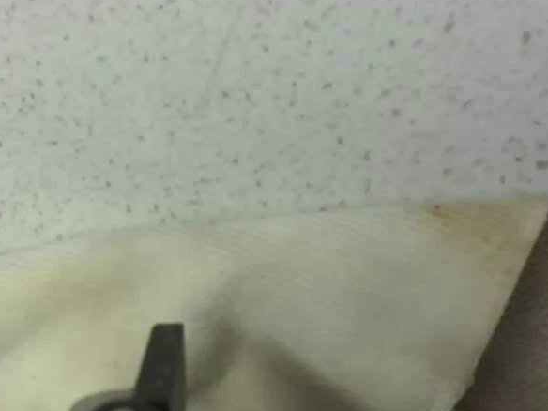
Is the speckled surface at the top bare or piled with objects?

The visible part of it is bare.

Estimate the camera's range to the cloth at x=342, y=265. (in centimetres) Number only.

18.7

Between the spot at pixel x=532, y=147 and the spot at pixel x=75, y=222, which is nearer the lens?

spot at pixel x=532, y=147

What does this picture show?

A close-up of a speckled pale surface beside a cream-coloured, cloth-like item, with a dark gripper part poking in at the bottom.

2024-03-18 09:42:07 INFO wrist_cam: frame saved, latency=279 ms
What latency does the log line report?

The log line reports a latency of 279 ms.

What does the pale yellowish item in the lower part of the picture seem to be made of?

Fabric, by the look of it

